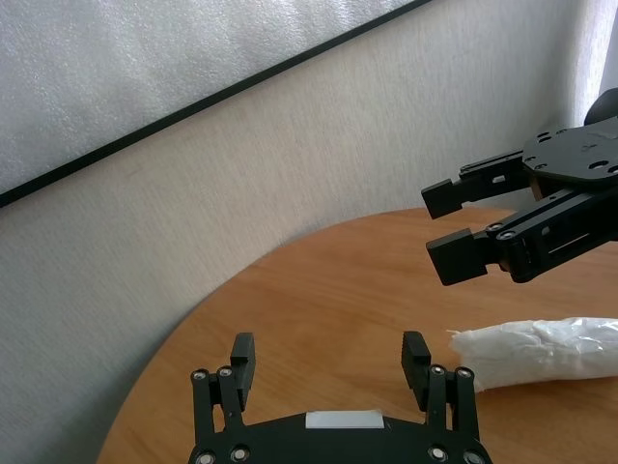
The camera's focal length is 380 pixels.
From the viewpoint of this photo, pixel column 114, row 368 is 0.510 m away.
Pixel column 530, row 355 is at a depth of 0.289 m.
Of pixel column 589, row 365 and pixel column 54, row 153, the more remote from the camera is pixel column 54, row 153.
Relative to the camera, pixel column 38, row 309 sits at a depth of 0.438 m.
Relative to the camera, pixel column 404, row 418 sits at a depth of 0.318 m.
The estimated depth of pixel column 98, row 165 from the camera is 0.433 m.
Going straight from pixel column 54, row 153 to pixel column 404, row 418 covers 0.424 m.
In the real scene, pixel column 530, row 355 and pixel column 589, row 365 are separated by 0.041 m, point to point.
